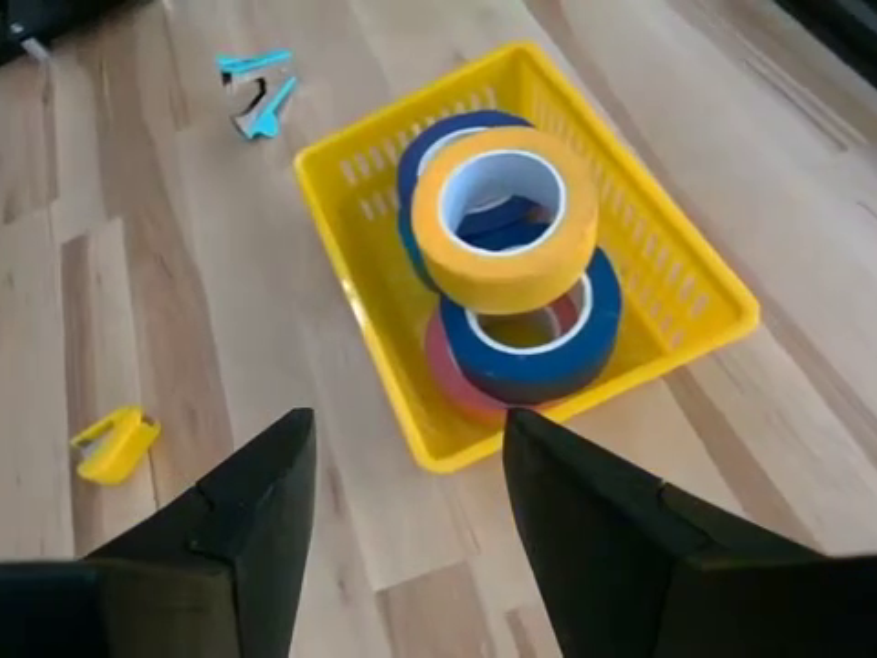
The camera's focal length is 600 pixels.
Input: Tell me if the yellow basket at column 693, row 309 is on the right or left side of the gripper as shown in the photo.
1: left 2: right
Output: 2: right
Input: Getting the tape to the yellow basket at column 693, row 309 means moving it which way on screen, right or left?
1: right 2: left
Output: 1: right
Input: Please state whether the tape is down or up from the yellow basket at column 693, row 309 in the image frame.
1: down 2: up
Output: 2: up
